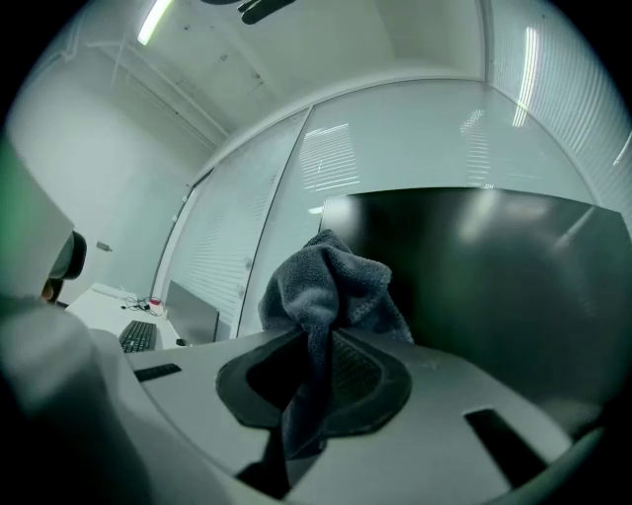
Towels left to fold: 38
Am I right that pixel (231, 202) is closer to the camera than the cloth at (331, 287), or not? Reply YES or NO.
NO
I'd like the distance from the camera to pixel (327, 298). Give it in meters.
0.099
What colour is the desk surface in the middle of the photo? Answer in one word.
White
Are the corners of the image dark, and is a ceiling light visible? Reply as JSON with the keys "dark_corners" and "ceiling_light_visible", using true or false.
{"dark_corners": true, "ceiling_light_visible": true}
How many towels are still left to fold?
There are 38 towels left to fold.
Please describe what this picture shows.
A wide-angle view of an office with a grey cloth held up over a white desk, a large dark screen on the right, and a keyboard on another desk to the left.
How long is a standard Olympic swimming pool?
A standard Olympic swimming pool is 50 metres long.
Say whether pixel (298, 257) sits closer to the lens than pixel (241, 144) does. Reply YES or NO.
YES
